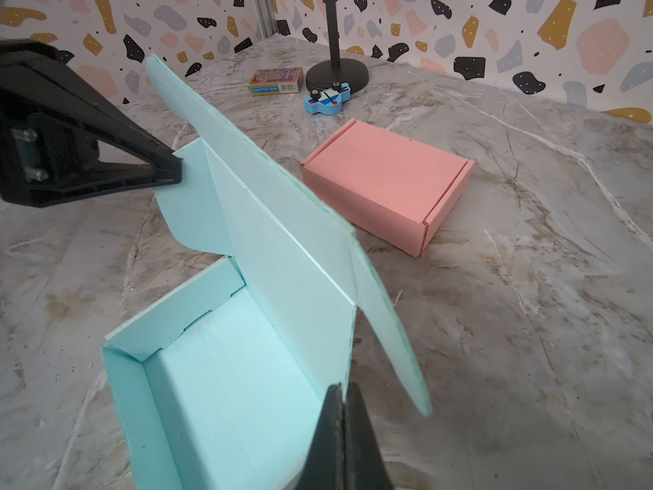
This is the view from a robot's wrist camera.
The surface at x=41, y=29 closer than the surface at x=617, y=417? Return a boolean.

false

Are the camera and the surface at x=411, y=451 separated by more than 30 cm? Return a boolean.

false

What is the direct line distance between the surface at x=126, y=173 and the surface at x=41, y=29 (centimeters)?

55.7 cm

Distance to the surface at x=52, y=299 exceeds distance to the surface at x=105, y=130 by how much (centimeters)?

13.9 cm

